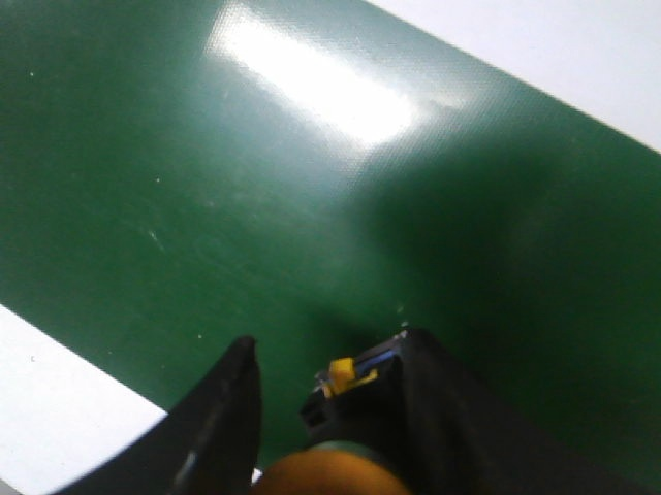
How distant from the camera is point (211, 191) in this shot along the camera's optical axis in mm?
156

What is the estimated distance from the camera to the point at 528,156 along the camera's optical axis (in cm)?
14.3

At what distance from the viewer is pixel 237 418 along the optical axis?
0.089 meters

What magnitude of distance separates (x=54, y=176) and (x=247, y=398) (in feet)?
0.347

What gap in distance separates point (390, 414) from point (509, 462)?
0.050 metres

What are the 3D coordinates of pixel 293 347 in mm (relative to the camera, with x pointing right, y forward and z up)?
(-13, 160, -35)

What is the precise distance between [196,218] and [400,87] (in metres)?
0.073

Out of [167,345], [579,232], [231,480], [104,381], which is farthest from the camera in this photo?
[104,381]

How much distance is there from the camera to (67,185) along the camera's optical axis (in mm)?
159

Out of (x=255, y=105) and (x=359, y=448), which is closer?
(x=359, y=448)

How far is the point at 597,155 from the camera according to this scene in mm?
139

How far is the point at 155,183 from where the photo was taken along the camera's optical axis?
0.155m

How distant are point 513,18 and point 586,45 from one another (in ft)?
0.081

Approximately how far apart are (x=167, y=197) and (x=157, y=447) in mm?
97

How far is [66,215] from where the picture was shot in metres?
0.163

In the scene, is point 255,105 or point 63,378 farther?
point 63,378

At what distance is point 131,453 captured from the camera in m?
0.072

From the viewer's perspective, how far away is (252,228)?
0.513 ft

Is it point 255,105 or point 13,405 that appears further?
point 13,405

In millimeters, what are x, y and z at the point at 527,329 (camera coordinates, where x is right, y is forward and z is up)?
(57, 149, -27)

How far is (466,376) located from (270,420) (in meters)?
0.093

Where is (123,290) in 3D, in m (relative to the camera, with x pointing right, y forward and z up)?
(-0.069, 0.166, -0.017)

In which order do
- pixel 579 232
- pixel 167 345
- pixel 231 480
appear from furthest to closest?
pixel 167 345 > pixel 579 232 > pixel 231 480
